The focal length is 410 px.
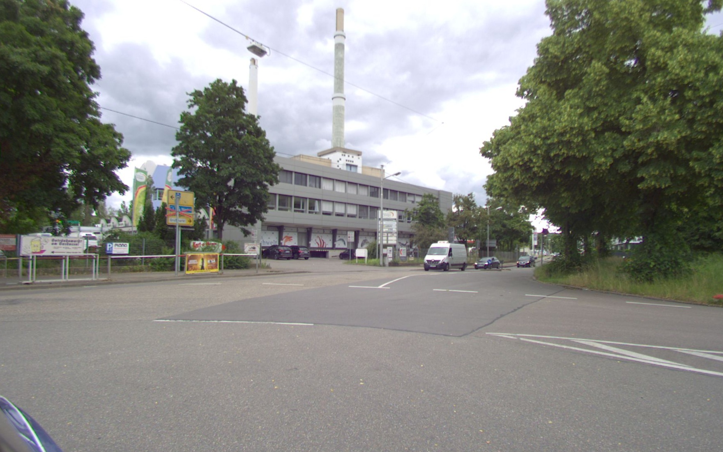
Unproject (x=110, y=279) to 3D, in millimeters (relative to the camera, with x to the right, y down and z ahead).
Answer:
(-9382, 1939, 15156)

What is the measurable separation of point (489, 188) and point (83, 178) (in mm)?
22672

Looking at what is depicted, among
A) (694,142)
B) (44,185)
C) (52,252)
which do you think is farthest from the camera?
(44,185)

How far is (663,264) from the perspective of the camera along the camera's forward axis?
15773 mm

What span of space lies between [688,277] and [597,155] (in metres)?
5.48

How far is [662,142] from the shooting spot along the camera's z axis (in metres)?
13.2

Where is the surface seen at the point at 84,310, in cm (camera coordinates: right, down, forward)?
(-576, 170, 844)

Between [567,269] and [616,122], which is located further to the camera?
[567,269]

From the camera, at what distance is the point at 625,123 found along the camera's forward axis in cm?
1410

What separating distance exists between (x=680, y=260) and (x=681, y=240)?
3.60 ft

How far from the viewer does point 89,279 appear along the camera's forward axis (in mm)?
14781

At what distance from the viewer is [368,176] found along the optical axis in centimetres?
6380

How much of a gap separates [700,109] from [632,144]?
7.07ft

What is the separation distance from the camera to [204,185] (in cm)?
2373

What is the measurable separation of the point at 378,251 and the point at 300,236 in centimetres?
1841

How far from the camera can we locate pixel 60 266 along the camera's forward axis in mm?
17633

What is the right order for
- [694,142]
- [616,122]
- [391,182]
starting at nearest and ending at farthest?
[694,142] → [616,122] → [391,182]

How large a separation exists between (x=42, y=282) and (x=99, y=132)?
26.9 ft

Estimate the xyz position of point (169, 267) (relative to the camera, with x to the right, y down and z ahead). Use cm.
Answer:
(-996, 208, 2104)

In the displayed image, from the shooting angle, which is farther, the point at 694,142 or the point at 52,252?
the point at 52,252

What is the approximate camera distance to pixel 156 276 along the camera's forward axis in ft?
59.9

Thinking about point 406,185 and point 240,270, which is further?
point 406,185

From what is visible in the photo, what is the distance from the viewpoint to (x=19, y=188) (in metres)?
17.6
